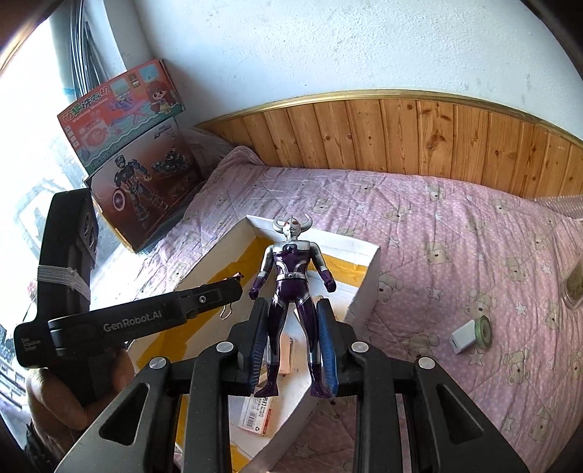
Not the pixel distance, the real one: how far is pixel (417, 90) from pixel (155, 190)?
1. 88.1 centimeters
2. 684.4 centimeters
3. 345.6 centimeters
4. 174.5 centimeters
1
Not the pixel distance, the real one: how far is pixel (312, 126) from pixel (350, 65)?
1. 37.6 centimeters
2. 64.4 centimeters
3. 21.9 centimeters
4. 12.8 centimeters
3
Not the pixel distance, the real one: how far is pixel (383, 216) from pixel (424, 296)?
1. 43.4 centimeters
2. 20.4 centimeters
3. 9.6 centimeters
2
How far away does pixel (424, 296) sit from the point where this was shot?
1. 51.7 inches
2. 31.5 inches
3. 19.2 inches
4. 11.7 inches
4
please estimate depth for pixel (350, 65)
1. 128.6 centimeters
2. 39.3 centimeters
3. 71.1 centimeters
2
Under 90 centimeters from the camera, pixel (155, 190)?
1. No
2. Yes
2
